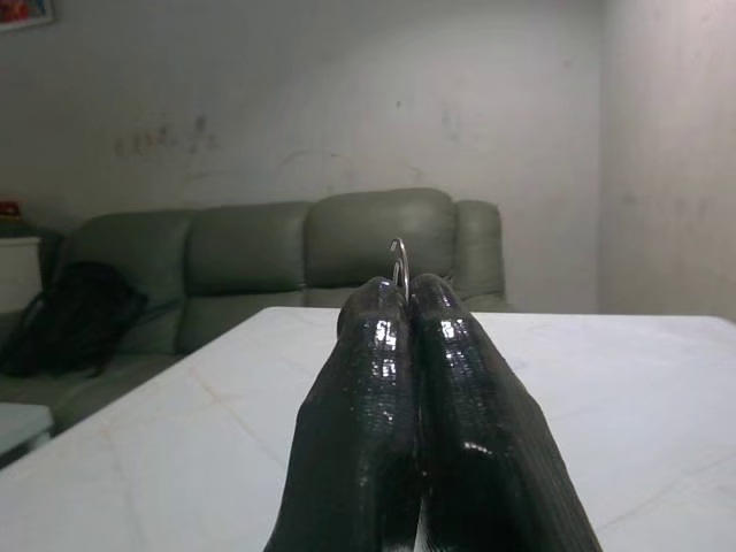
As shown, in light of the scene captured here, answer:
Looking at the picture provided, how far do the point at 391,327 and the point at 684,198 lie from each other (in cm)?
123.0

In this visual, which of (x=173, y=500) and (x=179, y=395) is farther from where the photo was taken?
(x=179, y=395)

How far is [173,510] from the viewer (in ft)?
1.118

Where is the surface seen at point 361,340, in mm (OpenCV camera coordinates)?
(-1, 12, 72)

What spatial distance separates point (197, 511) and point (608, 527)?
11.18 inches

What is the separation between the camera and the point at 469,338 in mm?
73

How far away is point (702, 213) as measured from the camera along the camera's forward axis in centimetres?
98.0

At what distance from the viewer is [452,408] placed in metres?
0.062

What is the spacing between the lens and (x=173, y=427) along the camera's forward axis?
1.531ft

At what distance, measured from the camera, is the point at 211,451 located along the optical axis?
419 millimetres

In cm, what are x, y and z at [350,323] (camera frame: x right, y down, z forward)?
(-0.3, 1.0, 7.9)

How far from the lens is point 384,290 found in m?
0.091

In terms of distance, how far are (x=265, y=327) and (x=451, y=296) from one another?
2.522 feet

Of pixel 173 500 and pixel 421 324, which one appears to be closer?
pixel 421 324

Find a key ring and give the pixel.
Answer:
(397, 262)

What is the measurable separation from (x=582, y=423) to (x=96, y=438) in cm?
46.5

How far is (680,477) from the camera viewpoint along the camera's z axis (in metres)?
0.344

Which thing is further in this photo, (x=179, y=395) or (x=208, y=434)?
(x=179, y=395)
